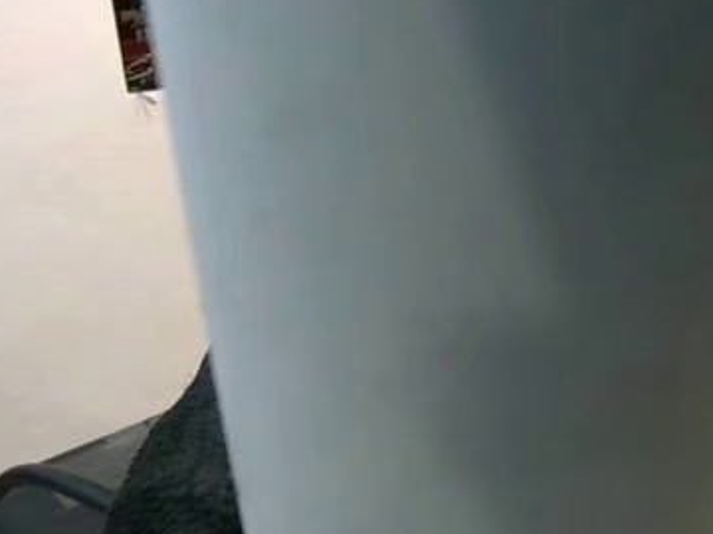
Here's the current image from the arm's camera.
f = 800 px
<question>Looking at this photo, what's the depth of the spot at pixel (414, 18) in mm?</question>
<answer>Around 39 mm.</answer>
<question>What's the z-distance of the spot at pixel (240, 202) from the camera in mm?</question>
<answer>Around 50 mm.</answer>
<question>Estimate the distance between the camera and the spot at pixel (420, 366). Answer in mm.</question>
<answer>Around 49 mm.</answer>
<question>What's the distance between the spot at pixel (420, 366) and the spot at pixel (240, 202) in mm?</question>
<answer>Around 15 mm.</answer>
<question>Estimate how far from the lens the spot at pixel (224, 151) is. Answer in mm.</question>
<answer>Around 50 mm.</answer>
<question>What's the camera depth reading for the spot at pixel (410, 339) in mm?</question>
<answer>Around 48 mm.</answer>
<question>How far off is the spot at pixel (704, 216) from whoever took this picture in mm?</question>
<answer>Around 41 mm.</answer>
